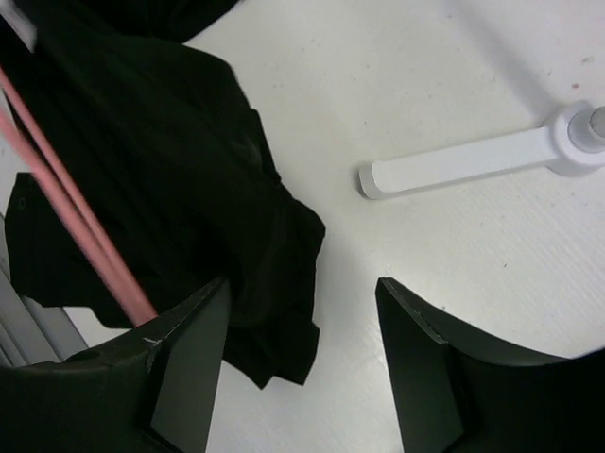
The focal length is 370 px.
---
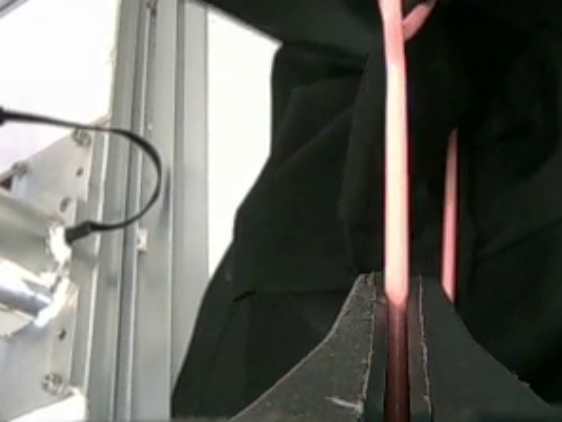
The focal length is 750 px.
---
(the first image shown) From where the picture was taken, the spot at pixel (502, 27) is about 33.8 centimeters away.
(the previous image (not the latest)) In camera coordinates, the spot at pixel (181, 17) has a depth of 36.7 centimeters.
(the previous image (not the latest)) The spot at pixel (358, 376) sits 30.9 centimeters from the camera.
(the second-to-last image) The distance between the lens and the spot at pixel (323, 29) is 35.7 centimeters.
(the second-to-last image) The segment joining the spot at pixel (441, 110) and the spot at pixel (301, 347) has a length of 24.1 centimeters.
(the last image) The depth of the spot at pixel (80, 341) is 45.7 centimeters.
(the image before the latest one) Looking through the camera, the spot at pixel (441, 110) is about 33.4 centimeters away.
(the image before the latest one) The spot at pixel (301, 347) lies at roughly 30.1 centimeters from the camera.
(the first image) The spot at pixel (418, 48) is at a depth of 34.4 centimeters.
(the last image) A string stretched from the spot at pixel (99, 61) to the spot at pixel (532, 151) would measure 40.6 centimeters.
